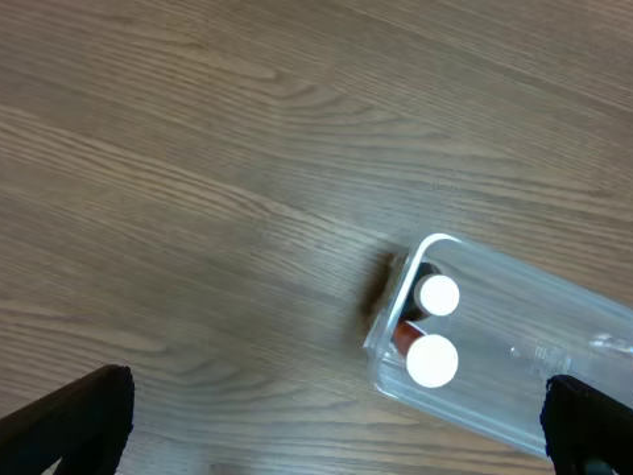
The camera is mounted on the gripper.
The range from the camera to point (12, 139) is 16.1 in.
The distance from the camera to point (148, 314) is 15.9 in.
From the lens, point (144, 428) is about 15.7 in away.
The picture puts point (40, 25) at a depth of 16.4 in.
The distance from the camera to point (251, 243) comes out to 16.3 in.
